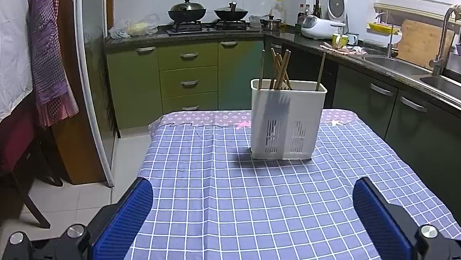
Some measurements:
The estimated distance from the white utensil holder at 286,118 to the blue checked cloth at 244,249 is twenty-five centimetres.
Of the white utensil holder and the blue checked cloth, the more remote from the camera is the white utensil holder.
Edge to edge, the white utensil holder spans fourteen centimetres.
